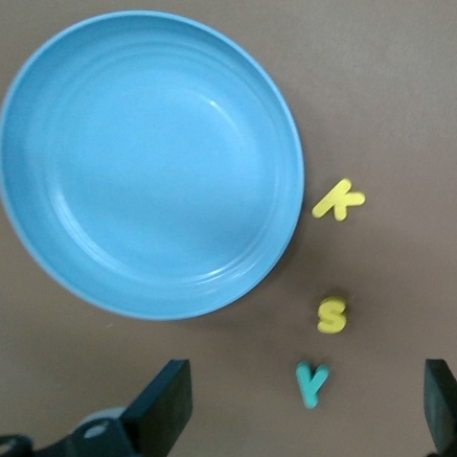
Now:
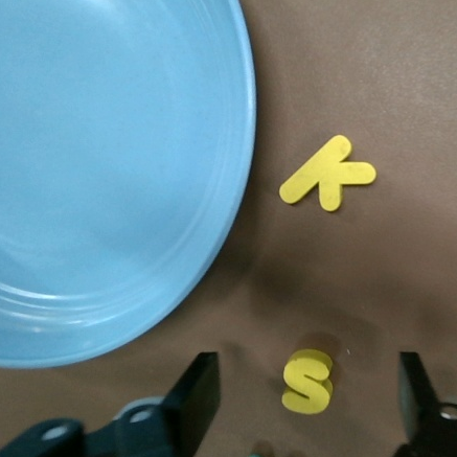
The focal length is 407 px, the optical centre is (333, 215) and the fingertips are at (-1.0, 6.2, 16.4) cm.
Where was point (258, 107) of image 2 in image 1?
[305, 165]
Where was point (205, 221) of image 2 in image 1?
[273, 229]
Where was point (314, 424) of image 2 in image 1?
[336, 339]
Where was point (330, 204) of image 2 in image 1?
[340, 217]
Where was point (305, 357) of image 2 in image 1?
[330, 301]
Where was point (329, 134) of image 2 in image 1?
[339, 178]
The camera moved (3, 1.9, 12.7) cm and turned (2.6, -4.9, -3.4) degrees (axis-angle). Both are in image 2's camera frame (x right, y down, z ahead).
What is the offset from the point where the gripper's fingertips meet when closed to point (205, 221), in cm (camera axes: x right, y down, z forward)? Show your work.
In image 1: (273, 229)
Lens distortion: small
With the camera's turn undone = (273, 229) rotated by (-2.6, 4.9, 3.4) degrees = (307, 245)
Shift in x = 307 − 205 = 102 px
Pixels from centre = 307 − 333 = -26 px
Depth = (focal length × move right − pixels from centre × move ahead) ÷ shift = (407 × 3 − (-26) × 12.7) ÷ 102 = (1221 − (-330.2)) ÷ 102 = 1551.2 ÷ 102 = 15.2 cm
Right of the camera = (x − centre x) × depth ÷ focal length = (205 − 333) × 15.2 ÷ 407 = -4.8 cm
Down from the camera = (y − centre y) × depth ÷ focal length = (221 − 215) × 15.2 ÷ 407 = 0.2 cm
Offset = (right, down, depth) − fingertips = (-4.8, 0.2, 15.2) − (-1.0, 6.2, 16.4) = (-3.8, -6.0, -1.2) cm
Between the fingers? no
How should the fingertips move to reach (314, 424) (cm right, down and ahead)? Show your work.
In image 1: (336, 339)
Lens distortion: small
With the camera's turn undone = (336, 339) rotated by (-2.6, 4.9, 3.4) degrees = (363, 361)
Shift in y = 361 − 424 = -63 px
Pixels from centre = 361 − 215 = 146 px
Depth = (focal length × move down − pixels from centre × move ahead) ÷ shift = (407 × 1.9 − 146 × 12.7) ÷ (-63) = (773.3 − 1854.2) ÷ (-63) = -1080.9 ÷ (-63) = 17.2 cm
Right of the camera = (x − centre x) × depth ÷ focal length = (314 − 333) × 17.2 ÷ 407 = -0.8 cm
Down from the camera = (y − centre y) × depth ÷ focal length = (424 − 215) × 17.2 ÷ 407 = 8.8 cm
Offset = (right, down, depth) − fingertips = (-0.8, 8.8, 17.2) − (-1.0, 6.2, 16.4) = (0.2, 2.6, 0.8) cm
Between the fingers? no
